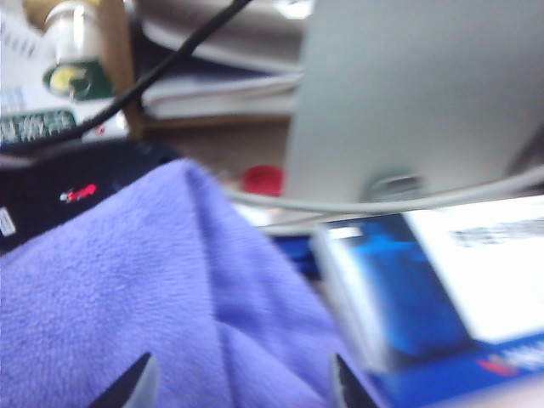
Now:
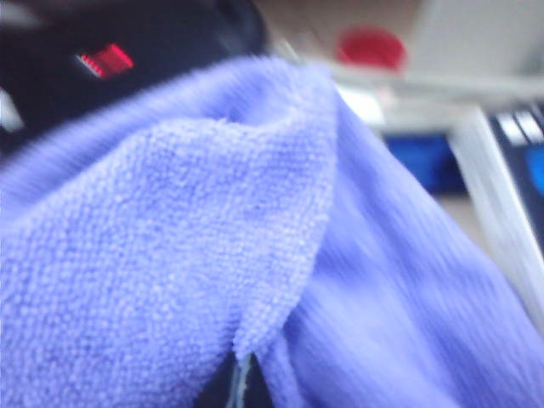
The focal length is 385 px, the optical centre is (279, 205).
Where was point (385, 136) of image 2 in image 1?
[273, 238]
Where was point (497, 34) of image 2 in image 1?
[341, 173]
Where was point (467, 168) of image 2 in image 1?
[320, 259]
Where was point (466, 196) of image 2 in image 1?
[322, 278]
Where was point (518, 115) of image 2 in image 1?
[347, 225]
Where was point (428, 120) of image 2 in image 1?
[299, 228]
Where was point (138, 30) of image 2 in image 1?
[101, 171]
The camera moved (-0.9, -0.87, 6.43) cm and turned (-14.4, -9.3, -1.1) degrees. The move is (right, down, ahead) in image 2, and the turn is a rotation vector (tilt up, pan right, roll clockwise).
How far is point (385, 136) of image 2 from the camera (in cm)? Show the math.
Same point in image 1: (273, 238)
Lens distortion: small
With the camera's turn undone = (273, 238) rotated by (14.4, 9.3, 1.1) degrees = (337, 141)
Parallax in x = 337 - 385 = -48 px
Pixels from centre = 337 - 279 = 58 px
Depth = (focal length * move right - pixels from centre * move ahead) / parallax = (385 * (-0.9) - 58 * 6.43) / (-48) = (-346.5 - 372.94) / (-48) = -719.44 / (-48) = 15.0 cm
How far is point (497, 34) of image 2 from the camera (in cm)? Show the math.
Same point in image 1: (341, 173)
Lens distortion: small
With the camera's turn undone = (341, 173) rotated by (14.4, 9.3, 1.1) degrees = (415, 69)
Parallax in x = 415 - 497 = -82 px
Pixels from centre = 415 - 279 = 136 px
Depth = (focal length * move right - pixels from centre * move ahead) / parallax = (385 * (-0.9) - 136 * 6.43) / (-82) = (-346.5 - 874.48) / (-82) = -1220.98 / (-82) = 14.9 cm
